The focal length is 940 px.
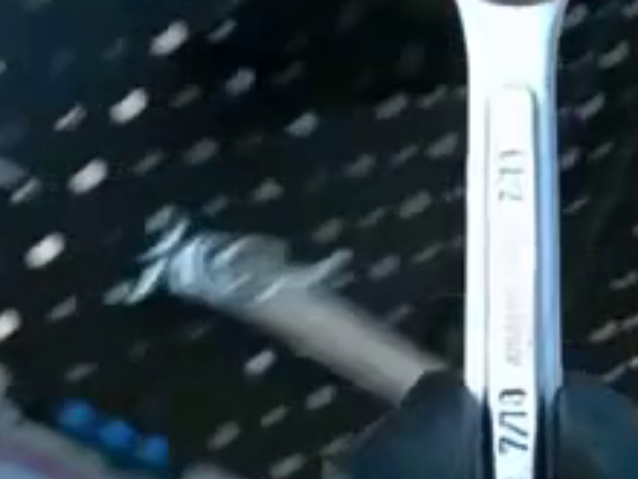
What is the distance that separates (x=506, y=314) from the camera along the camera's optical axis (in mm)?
96

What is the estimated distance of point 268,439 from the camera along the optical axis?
12.48 inches

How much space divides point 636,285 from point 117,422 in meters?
0.213

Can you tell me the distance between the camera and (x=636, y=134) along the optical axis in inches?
14.92

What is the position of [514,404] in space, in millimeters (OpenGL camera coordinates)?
(20, -17, -93)

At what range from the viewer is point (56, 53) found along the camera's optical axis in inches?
11.43

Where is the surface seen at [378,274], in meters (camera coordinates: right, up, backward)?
(0.022, -0.013, -0.335)

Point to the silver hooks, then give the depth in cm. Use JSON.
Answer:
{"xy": [233, 274], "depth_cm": 30.3}

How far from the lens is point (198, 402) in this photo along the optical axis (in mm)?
307

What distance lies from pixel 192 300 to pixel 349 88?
3.62 inches

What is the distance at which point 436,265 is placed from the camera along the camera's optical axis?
345 mm

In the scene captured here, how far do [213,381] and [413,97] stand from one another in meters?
0.124

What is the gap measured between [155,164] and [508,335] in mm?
222

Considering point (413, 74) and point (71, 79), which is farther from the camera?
point (413, 74)

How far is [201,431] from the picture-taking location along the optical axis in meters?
0.308

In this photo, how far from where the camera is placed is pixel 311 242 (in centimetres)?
32.5

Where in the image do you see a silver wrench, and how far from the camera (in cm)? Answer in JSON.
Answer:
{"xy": [508, 288], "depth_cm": 9.7}
